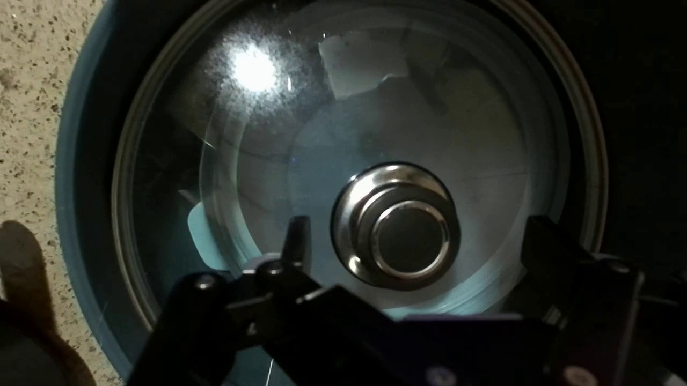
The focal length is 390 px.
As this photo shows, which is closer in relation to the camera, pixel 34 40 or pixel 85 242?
pixel 85 242

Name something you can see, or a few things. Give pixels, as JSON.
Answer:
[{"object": "round glass lid", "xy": [370, 142]}]

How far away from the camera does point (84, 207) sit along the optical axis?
0.18 m

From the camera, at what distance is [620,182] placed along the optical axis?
0.21 m

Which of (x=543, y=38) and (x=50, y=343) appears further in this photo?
(x=50, y=343)

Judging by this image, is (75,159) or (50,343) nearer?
(75,159)

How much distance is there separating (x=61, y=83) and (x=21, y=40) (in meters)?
0.04

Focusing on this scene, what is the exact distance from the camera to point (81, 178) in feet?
0.58

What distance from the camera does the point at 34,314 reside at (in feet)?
1.00

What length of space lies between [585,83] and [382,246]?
0.458ft

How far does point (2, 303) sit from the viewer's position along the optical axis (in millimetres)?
297

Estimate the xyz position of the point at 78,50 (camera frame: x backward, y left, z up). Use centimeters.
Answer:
(-26.6, 18.1, 9.7)

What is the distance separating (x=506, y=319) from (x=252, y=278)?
0.232ft

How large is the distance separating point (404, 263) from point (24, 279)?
0.984ft

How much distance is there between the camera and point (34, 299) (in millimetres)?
303

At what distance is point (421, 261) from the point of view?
0.17 meters

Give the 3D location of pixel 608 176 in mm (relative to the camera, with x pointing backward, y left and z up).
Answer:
(-211, -141, 9)

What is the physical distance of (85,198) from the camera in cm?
17.9
